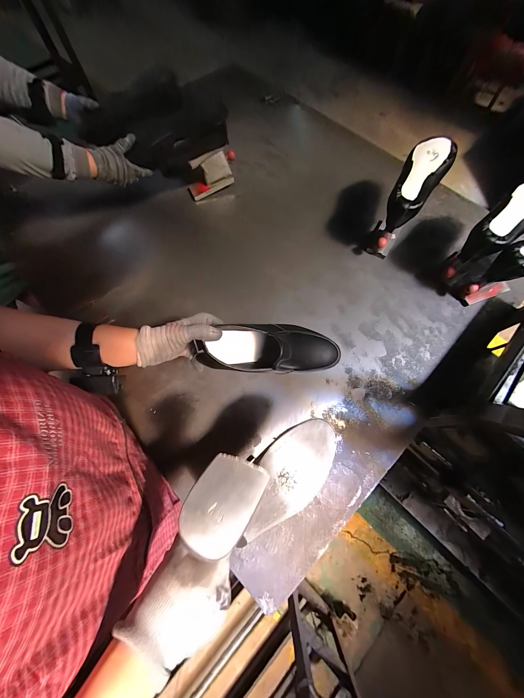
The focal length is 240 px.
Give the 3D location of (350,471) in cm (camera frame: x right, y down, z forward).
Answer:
(19.1, 26.5, 52.7)

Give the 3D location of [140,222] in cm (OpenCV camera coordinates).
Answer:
(-42.2, -43.7, 84.6)

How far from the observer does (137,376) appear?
57.8 centimetres

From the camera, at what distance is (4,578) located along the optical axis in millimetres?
158

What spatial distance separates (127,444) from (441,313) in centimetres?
79.2

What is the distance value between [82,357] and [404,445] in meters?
0.639

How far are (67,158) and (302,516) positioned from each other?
909mm

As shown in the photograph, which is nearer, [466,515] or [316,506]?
[316,506]

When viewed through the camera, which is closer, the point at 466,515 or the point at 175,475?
the point at 175,475

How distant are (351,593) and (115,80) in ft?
7.805

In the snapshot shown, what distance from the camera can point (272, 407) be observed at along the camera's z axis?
562 mm

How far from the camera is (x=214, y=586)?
241 mm

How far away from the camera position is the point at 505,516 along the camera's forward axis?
0.621 metres

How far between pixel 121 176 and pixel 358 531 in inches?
61.47

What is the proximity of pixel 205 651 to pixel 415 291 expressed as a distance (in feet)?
4.971

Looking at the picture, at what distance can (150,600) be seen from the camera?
9.18 inches

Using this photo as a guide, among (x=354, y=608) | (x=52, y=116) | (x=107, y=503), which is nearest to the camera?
(x=107, y=503)

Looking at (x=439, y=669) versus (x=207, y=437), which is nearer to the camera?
(x=207, y=437)

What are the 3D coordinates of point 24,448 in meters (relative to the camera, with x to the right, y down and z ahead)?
(-0.185, 0.078, 0.190)

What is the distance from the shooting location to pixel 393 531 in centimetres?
109.8

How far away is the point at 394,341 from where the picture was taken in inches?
24.77

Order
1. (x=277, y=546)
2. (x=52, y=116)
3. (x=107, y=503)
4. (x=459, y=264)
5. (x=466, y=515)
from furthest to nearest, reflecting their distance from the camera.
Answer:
(x=466, y=515)
(x=52, y=116)
(x=459, y=264)
(x=277, y=546)
(x=107, y=503)

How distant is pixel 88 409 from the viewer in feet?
0.992
